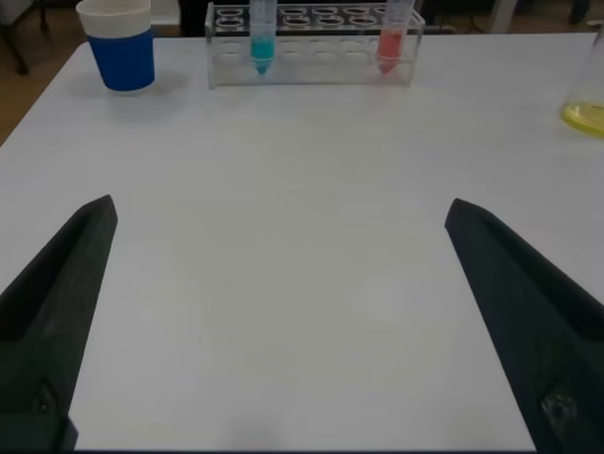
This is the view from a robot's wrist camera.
the pinkish tube at x=393, y=36–the point at x=447, y=26 distance: 108 inches
nearest pick (the point at x=277, y=284, the pinkish tube at x=393, y=36): the point at x=277, y=284
far object the point at x=544, y=231 vs the point at x=292, y=58: the point at x=292, y=58
